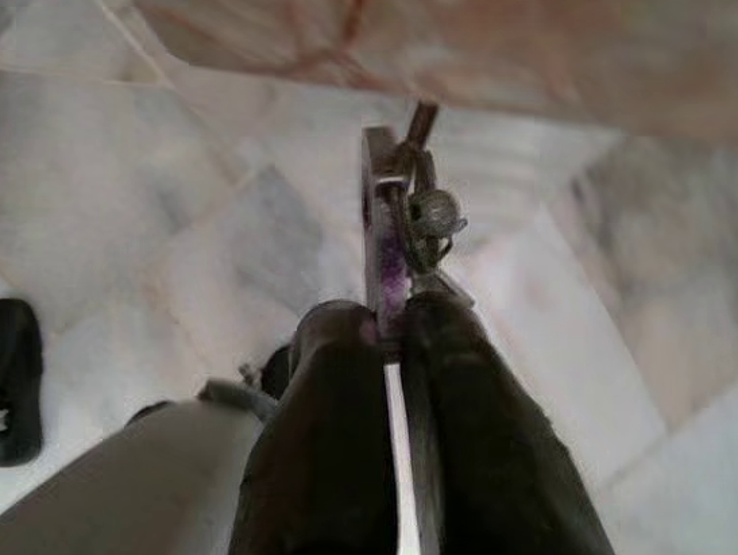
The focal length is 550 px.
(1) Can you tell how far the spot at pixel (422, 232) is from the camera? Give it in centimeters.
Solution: 9.8 centimeters
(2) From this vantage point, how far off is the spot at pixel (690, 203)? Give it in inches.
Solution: 26.4 inches
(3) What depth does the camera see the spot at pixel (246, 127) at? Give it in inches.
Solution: 26.0 inches
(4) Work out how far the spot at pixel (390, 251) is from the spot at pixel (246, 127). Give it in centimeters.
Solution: 60.9 centimeters
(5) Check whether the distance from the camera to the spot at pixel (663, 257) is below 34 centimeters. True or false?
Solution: false
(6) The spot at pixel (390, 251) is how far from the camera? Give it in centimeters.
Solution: 9.9 centimeters
